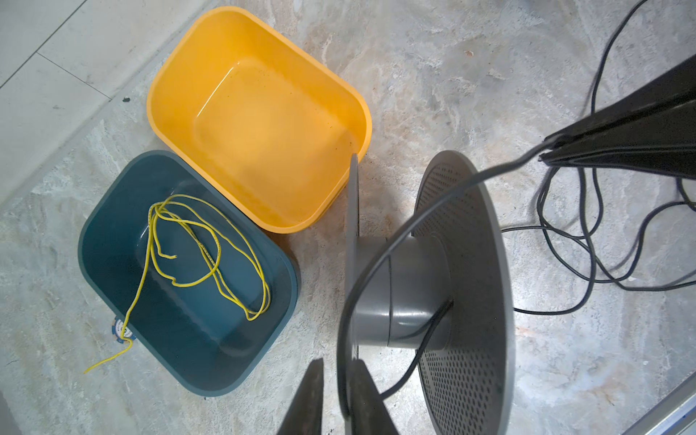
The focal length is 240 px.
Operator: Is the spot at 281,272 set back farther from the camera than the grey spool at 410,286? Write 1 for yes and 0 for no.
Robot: 1
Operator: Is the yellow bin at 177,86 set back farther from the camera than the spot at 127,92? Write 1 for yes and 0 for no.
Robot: 0
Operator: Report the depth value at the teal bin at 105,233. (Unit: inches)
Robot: 11.4 inches.
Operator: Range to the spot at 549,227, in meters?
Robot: 0.268 meters.
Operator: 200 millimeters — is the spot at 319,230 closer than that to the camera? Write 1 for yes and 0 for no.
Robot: 0
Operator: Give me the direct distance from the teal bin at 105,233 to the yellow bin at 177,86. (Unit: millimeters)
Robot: 185 millimeters.
